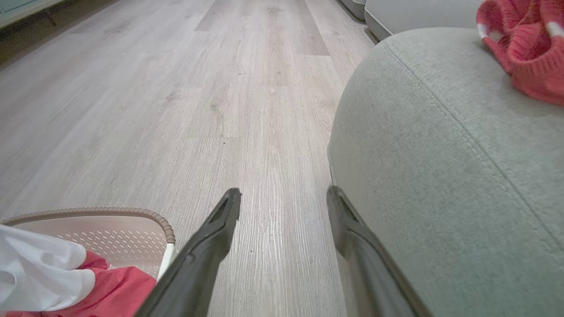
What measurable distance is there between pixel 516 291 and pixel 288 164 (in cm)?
50.0

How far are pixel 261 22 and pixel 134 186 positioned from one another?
135.3 cm

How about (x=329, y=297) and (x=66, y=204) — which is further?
(x=66, y=204)

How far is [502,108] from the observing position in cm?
16.6

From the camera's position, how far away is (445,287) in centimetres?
15.5

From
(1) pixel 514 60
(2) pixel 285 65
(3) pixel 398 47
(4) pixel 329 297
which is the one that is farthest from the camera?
(2) pixel 285 65

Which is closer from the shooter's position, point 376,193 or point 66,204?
point 376,193

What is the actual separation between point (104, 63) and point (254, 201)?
1.05 metres

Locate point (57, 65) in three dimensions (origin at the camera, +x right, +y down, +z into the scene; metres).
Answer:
(-1.046, -0.437, 0.975)

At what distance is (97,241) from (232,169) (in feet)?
1.01

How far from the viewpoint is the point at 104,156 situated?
60.2 cm

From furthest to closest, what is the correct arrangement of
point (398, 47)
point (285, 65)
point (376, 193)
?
1. point (285, 65)
2. point (398, 47)
3. point (376, 193)

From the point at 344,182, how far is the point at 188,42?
47.73 inches

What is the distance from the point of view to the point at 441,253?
162 millimetres

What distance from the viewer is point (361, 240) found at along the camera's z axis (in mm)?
77

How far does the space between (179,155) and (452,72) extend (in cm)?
60.8

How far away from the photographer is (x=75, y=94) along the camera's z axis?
2.660ft

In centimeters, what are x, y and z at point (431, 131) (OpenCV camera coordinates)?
(13.3, -2.5, 19.3)

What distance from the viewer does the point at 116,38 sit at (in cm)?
120.4

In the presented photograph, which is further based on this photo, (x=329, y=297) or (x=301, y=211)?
(x=301, y=211)

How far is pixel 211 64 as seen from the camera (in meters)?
1.00

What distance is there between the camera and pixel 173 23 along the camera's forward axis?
4.588ft

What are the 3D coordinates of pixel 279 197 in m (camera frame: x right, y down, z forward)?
(-0.006, 0.092, 0.529)
